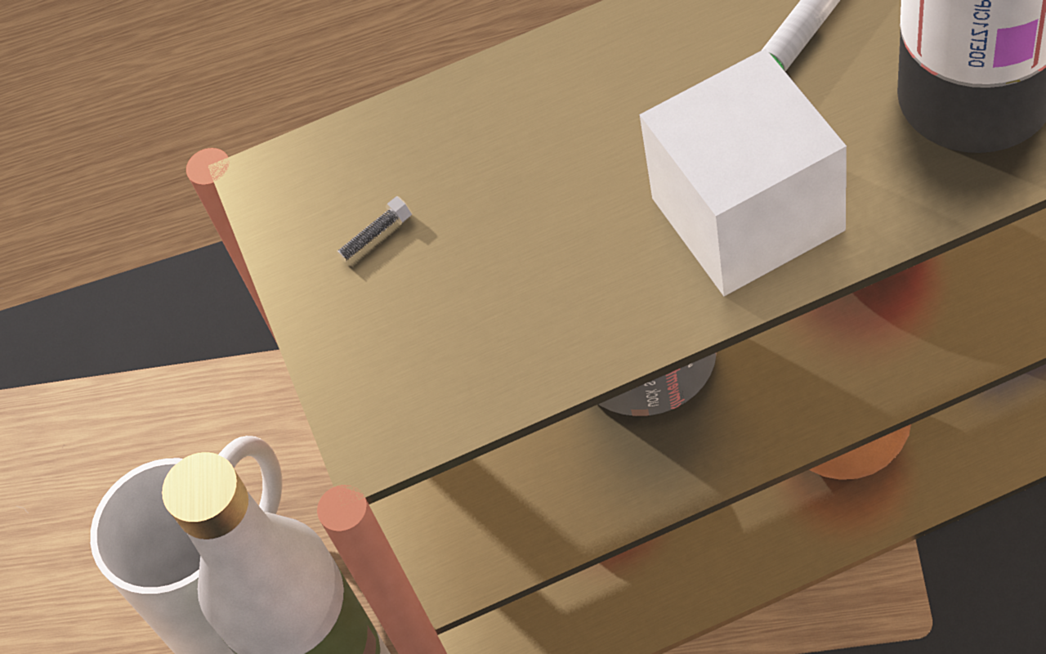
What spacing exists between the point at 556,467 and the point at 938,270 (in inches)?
7.70

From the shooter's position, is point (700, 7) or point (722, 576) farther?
point (722, 576)

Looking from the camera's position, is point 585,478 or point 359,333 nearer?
point 359,333

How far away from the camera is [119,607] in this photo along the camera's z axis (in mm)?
930

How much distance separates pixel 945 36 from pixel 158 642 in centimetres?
52.0

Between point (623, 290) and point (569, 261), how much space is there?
1.01 inches

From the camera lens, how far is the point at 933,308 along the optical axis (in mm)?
792

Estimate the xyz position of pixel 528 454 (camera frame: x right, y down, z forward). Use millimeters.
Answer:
(2, 56, 785)

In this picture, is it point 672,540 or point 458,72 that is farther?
point 672,540

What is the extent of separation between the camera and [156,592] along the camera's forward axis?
0.806m

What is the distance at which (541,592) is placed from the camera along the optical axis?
2.927 feet

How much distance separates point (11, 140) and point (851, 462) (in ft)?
5.530

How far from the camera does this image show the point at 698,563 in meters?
0.887

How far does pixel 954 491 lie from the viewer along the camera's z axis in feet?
2.908

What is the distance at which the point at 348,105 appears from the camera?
2.242 m

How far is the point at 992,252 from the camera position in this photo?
0.802 metres

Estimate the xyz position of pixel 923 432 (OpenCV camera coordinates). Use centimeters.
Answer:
(20.5, 5.4, 90.6)
